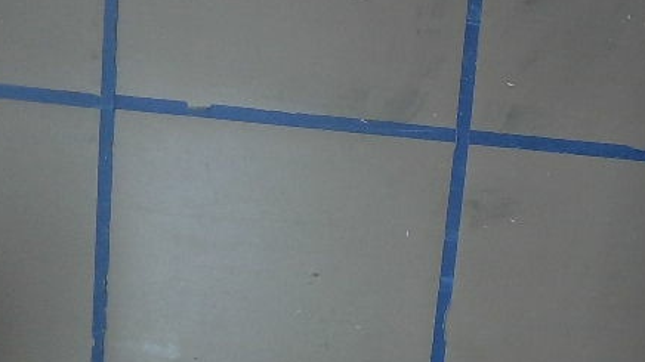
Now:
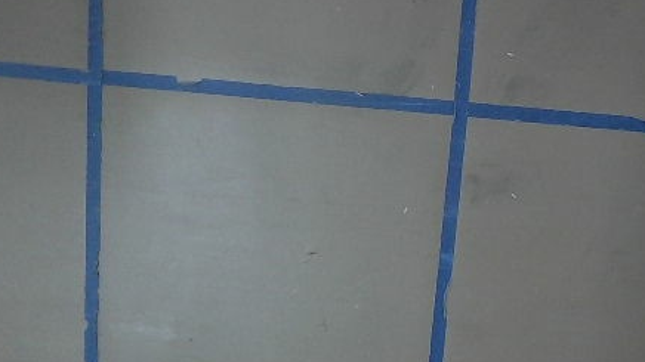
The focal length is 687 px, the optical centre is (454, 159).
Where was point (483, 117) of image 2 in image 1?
[483, 144]
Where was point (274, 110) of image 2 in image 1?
[281, 135]
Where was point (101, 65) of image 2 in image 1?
[114, 90]
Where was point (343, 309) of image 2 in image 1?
[345, 330]
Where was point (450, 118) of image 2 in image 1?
[452, 145]
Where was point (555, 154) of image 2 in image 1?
[553, 181]
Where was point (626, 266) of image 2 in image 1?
[621, 291]
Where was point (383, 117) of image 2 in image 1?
[387, 143]
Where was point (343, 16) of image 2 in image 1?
[350, 46]
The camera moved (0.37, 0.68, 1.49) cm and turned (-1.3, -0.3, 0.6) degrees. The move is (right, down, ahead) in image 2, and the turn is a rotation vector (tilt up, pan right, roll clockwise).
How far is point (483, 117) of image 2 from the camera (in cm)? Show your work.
In image 1: (483, 144)
Lens distortion: small
Corrected for the turn = (483, 144) rotated by (1.3, 0.3, -0.6) degrees = (486, 128)
Shift in y = 128 − 117 = 11 px
Pixels from centre = 128 − 159 = -31 px
Depth = (focal length × move down − pixels from centre × move ahead) ÷ shift = (687 × 0.68 − (-31) × 1.49) ÷ 11 = (467.16 − (-46.19)) ÷ 11 = 513.35 ÷ 11 = 46.7 cm
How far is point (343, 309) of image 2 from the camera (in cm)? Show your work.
In image 1: (345, 330)
Lens distortion: small
Corrected for the turn = (345, 330) rotated by (1.3, 0.3, -0.6) degrees = (351, 315)
Shift in x = 351 − 343 = 8 px, too small to triangulate
Estimated depth ≈ 48.4 cm
